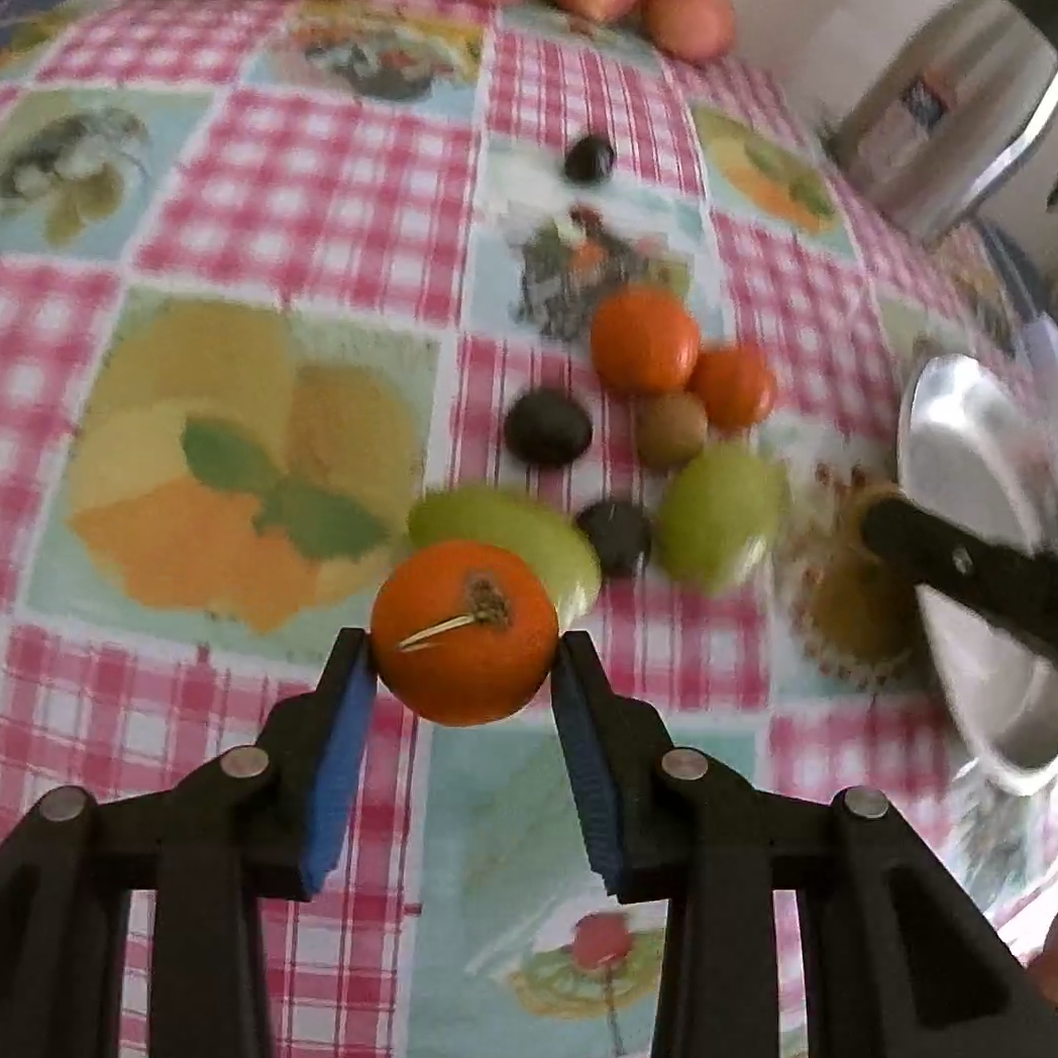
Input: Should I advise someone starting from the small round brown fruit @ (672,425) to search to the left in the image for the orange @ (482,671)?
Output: Yes
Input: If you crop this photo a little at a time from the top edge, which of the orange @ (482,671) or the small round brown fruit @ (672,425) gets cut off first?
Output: The small round brown fruit
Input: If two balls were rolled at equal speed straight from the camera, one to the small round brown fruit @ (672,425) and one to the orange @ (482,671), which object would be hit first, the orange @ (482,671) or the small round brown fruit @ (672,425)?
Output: The orange
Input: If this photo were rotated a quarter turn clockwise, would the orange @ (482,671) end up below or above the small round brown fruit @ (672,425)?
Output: Above
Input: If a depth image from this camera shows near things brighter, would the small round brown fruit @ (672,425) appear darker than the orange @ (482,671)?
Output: Yes
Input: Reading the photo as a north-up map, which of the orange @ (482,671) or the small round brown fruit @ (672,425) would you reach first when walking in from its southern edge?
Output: The orange
